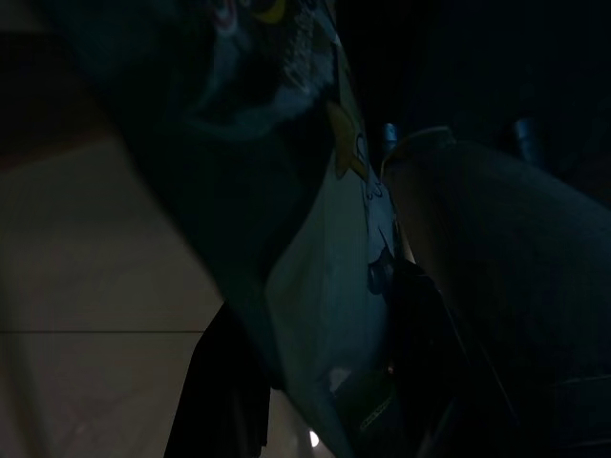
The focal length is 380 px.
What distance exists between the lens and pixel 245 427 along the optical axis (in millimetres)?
71

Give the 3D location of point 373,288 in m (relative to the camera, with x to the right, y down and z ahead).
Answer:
(0.014, 0.012, 0.077)

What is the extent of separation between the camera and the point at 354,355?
7.2 cm

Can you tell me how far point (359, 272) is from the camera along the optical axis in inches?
2.88

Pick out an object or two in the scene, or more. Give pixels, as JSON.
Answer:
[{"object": "packet", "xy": [285, 218]}]

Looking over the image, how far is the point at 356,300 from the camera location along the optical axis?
0.234 feet

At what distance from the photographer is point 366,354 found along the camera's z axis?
0.244 ft

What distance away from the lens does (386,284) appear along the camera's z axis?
81 millimetres

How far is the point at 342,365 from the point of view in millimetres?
70

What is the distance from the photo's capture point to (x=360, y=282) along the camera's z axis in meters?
0.073
